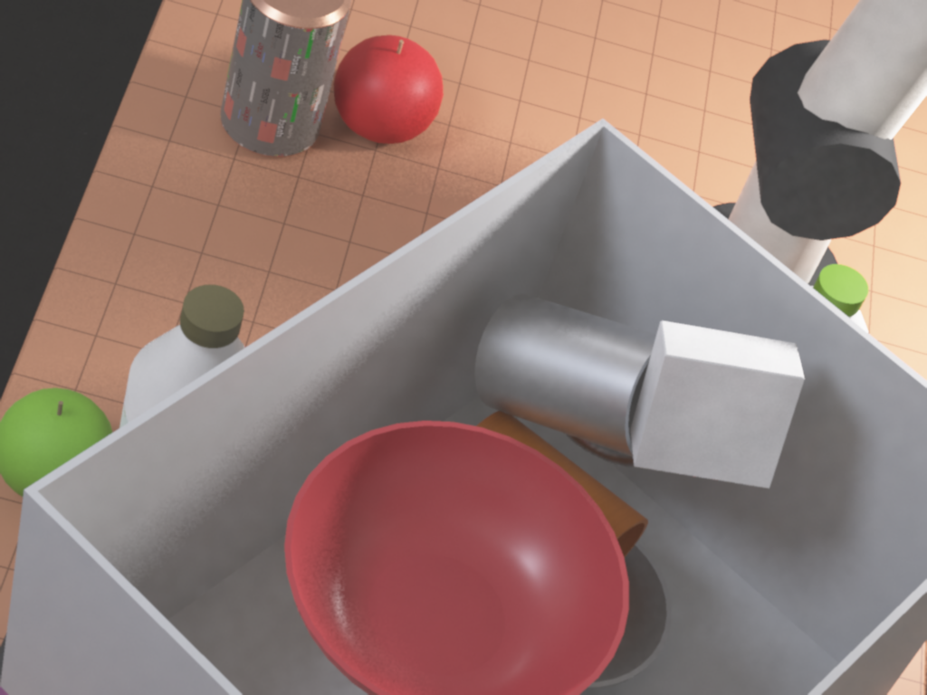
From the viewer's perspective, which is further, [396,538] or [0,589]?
[0,589]

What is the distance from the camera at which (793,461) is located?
1204 millimetres

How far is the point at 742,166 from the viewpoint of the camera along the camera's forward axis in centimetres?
151.3

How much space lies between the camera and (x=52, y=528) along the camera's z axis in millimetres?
949

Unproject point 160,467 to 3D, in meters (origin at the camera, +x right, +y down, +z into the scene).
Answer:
(-0.143, 0.057, 1.035)

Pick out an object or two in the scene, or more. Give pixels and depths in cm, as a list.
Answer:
- can [281,73]: 135.6 cm
- bowl [454,566]: 108.1 cm

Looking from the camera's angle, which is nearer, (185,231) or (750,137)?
(185,231)

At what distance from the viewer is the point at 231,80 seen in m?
1.389

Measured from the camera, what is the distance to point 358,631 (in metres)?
1.042

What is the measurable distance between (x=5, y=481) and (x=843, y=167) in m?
0.512

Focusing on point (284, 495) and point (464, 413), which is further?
point (464, 413)

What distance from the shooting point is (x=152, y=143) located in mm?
1402

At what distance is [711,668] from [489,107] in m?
0.448

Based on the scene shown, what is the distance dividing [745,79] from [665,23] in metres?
0.073

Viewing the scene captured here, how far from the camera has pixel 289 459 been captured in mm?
1155

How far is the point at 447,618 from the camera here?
1061 millimetres

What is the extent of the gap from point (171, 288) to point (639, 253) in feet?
0.986

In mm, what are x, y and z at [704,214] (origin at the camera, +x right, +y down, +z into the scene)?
(128, -70, 1159)
